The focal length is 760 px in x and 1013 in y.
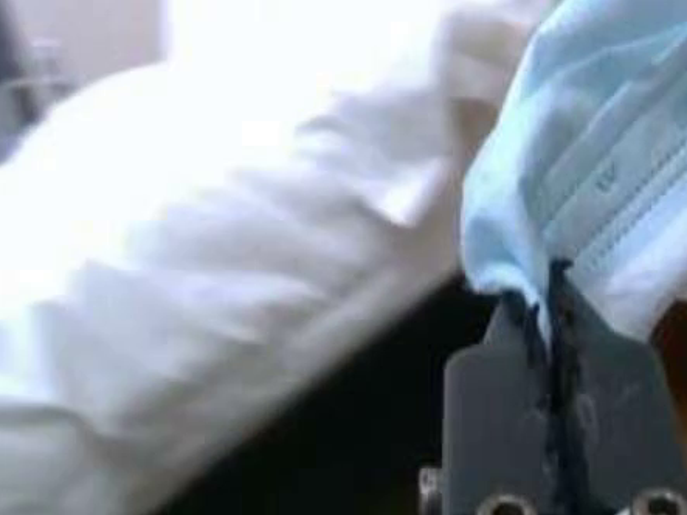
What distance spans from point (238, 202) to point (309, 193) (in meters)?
0.07

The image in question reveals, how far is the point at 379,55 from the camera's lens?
2.643ft

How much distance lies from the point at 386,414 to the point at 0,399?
45.0 centimetres

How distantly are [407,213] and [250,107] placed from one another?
0.19 m

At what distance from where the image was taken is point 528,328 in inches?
5.25

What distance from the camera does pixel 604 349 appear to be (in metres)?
0.12

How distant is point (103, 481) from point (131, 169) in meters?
0.23

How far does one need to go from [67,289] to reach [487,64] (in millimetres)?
460

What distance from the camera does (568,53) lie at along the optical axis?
0.15m

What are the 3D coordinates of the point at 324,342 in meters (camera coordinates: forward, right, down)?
(0.817, -0.016, 0.068)

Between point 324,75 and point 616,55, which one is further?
point 324,75

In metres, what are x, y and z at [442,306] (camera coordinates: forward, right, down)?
(0.997, 0.135, 0.049)

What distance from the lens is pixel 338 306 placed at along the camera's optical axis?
822 millimetres

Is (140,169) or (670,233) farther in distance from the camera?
(140,169)

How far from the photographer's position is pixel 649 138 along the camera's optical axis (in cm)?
14.6

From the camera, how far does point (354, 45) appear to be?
2.699 feet

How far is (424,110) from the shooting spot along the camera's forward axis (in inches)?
31.25

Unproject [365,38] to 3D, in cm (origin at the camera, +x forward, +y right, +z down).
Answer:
(82.2, 2.7, -17.4)

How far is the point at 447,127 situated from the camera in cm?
80.8

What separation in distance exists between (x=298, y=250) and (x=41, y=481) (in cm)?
28.4

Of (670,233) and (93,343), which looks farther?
(93,343)
